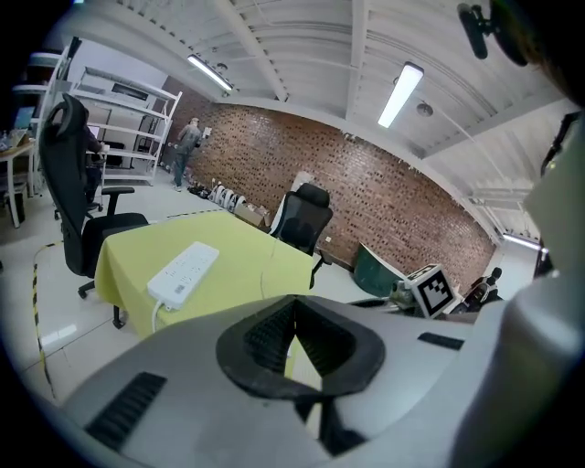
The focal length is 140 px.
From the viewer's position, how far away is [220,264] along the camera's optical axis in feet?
1.322

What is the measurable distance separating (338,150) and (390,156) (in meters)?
1.052

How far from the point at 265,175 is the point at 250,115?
166.0cm

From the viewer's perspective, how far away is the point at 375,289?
2.174 meters

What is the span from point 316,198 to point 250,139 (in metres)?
2.621

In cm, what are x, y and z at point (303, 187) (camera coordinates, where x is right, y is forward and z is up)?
(9.6, 136.1, 42.6)

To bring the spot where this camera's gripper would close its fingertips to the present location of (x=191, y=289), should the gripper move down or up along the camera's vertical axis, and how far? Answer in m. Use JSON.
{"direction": "down", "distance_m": 0.081}

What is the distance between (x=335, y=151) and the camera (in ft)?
8.037

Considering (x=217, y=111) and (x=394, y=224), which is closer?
(x=394, y=224)

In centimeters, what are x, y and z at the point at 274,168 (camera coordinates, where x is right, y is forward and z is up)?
(-40.5, 280.6, 131.5)

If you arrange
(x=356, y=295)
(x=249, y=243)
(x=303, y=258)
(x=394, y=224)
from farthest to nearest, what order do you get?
(x=394, y=224) > (x=356, y=295) > (x=303, y=258) > (x=249, y=243)

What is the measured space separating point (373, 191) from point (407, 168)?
2.904ft

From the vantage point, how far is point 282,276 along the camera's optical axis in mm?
496

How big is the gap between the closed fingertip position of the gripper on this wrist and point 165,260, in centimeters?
41.2

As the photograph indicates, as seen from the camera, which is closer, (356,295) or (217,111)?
(356,295)

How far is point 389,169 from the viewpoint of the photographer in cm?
224.3

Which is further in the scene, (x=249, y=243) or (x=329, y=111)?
(x=329, y=111)

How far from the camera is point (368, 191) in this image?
7.978 ft

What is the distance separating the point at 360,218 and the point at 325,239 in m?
0.820

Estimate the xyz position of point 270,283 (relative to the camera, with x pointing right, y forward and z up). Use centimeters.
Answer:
(-7.7, 43.2, -17.8)

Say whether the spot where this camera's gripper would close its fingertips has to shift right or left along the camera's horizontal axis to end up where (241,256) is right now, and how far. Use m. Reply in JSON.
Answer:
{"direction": "left", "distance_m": 0.202}

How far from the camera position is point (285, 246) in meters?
0.733

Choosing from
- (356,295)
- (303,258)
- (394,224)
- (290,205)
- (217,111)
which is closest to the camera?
(303,258)

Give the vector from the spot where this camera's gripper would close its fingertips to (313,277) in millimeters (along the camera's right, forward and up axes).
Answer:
(156, 1009, -349)

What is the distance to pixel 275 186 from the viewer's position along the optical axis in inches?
113.00

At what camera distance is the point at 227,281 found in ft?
1.173

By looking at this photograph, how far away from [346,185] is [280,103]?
240.9 cm
